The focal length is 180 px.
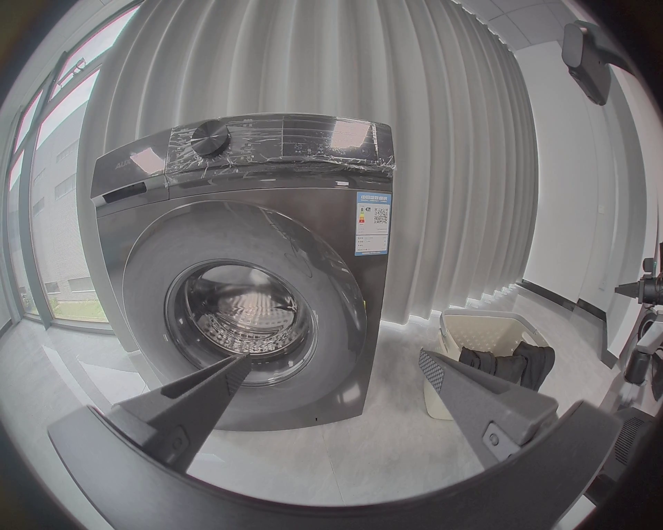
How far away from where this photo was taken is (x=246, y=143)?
217mm

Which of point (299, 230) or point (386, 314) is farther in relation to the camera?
point (386, 314)

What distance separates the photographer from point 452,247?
3.223 ft

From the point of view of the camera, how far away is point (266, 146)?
22.4cm

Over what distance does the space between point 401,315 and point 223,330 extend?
0.923 m

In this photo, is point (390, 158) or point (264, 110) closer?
point (390, 158)

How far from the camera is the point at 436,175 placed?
811mm

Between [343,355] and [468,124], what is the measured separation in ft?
4.375

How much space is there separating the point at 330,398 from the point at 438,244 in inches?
35.78

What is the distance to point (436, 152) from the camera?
76.9 centimetres

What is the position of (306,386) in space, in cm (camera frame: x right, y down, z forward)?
(-5.4, 26.8, 34.8)

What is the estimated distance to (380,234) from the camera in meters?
0.314

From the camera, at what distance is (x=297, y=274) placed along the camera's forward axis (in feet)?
0.911

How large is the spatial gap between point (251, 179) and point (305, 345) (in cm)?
33.0

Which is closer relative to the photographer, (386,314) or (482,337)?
(482,337)

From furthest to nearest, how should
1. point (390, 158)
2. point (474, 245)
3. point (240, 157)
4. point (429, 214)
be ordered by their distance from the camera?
point (474, 245) > point (429, 214) > point (390, 158) > point (240, 157)

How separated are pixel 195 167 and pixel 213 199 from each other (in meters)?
0.058

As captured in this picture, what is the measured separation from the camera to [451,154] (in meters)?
0.735

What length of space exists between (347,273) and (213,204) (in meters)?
0.220

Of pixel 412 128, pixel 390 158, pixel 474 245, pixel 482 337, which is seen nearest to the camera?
pixel 390 158

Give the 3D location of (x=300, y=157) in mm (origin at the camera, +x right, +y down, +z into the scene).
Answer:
(-44, -158, 237)

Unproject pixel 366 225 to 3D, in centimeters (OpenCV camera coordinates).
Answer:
(6.1, -6.7, 30.2)

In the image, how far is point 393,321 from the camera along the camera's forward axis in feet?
3.408
